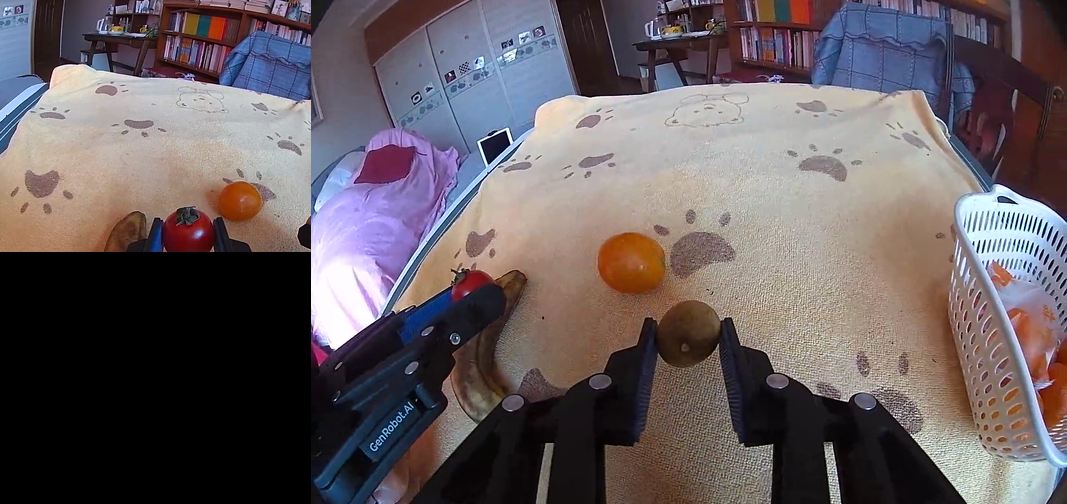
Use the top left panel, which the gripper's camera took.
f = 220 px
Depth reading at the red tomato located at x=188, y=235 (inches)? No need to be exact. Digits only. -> 4
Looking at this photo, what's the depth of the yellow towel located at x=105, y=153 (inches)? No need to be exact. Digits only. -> 10
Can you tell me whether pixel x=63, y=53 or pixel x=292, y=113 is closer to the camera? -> pixel x=292, y=113
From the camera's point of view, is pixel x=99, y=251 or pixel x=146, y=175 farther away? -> pixel x=146, y=175
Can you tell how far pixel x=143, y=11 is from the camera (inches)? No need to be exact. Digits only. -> 85
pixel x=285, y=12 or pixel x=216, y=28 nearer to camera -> pixel x=285, y=12
